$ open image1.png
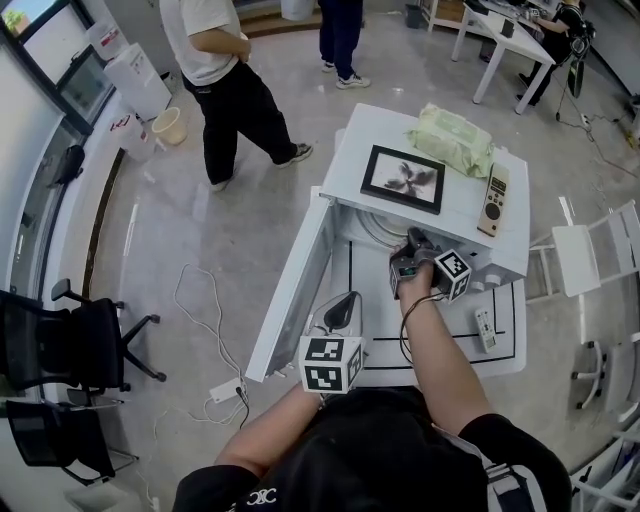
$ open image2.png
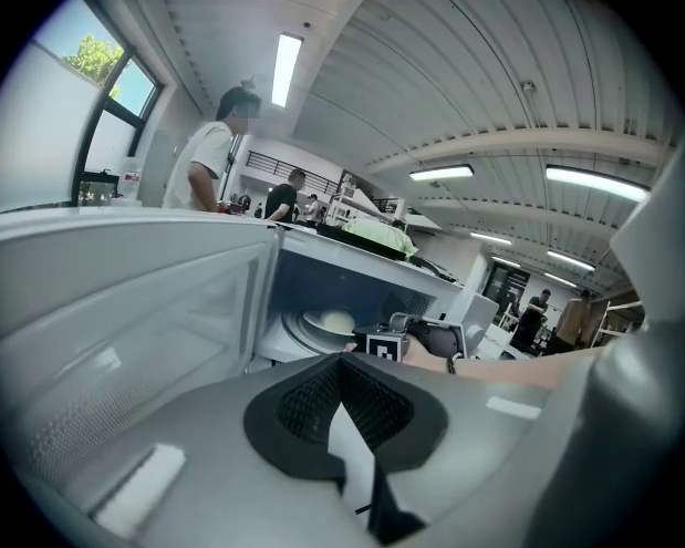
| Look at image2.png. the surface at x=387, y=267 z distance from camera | 25 cm. |
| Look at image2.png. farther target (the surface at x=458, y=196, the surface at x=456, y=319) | The surface at x=458, y=196. |
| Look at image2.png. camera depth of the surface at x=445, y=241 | 500 cm. |
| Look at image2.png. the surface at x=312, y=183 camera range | 409 cm. |
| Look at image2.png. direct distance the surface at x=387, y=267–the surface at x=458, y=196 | 423 cm. |
